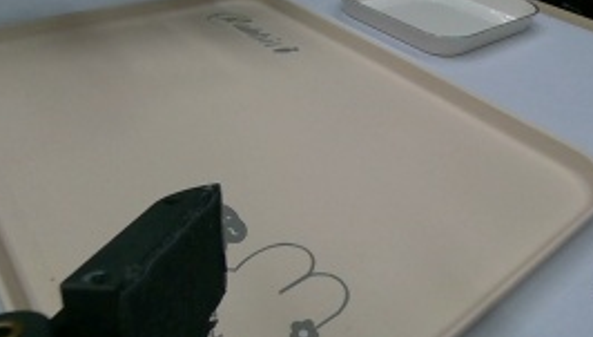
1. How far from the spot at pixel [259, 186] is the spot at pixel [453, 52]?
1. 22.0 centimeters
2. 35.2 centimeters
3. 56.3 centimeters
1
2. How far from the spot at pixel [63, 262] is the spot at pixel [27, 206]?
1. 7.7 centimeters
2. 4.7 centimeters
2
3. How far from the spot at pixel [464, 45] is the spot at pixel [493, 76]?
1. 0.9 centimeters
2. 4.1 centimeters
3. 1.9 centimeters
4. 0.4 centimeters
2
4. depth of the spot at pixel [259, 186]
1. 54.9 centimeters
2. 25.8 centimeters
2
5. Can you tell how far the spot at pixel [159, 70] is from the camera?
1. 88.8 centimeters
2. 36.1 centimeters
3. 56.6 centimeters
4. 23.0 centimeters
2
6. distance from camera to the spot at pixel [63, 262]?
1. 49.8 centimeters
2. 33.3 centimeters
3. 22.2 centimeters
3
